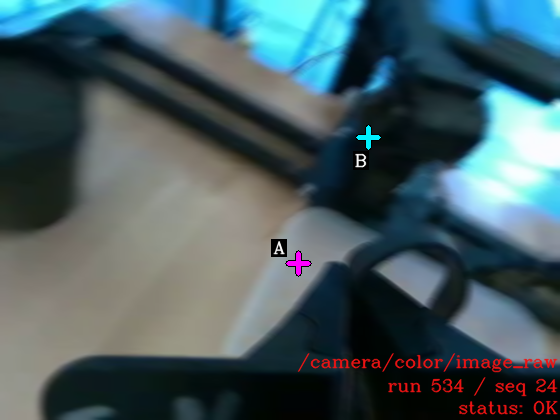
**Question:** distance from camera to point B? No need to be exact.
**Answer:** 0.30m

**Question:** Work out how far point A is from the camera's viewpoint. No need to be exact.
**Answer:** 0.33m

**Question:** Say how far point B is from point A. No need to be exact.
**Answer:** 0.12m

